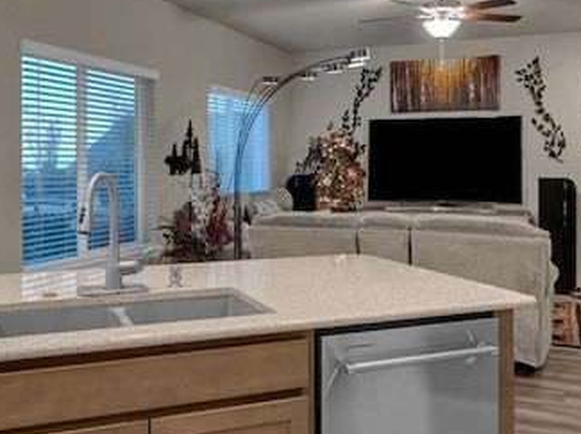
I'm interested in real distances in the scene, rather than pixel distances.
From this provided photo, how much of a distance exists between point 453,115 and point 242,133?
8.94 feet

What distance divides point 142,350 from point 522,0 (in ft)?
16.6

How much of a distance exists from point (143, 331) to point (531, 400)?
2.85 m

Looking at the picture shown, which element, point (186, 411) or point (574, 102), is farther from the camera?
point (574, 102)

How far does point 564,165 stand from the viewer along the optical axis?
724 cm

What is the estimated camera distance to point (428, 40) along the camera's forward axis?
754 cm

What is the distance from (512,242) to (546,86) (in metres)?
3.88

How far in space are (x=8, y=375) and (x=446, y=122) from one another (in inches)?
268

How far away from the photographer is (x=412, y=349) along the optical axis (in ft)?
6.22

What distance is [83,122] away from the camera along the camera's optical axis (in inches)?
177

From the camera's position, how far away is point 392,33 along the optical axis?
690cm

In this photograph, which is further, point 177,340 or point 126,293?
point 126,293

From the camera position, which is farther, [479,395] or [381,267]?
[381,267]

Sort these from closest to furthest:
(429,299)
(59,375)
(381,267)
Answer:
(59,375) → (429,299) → (381,267)

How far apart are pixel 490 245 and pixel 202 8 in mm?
3181

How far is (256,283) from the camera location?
7.28 ft

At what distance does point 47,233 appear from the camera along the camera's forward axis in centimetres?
421

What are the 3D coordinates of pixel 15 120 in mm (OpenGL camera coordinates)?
(-1674, 585, -3727)

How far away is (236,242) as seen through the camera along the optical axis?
18.8ft

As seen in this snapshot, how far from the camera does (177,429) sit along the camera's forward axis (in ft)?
5.41

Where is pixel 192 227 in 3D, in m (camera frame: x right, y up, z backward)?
(-0.85, -0.08, -5.47)

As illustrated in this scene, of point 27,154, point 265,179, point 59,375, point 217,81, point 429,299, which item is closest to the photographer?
point 59,375

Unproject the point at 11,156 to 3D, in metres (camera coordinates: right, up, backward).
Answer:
(-1.69, 0.37, -3.73)
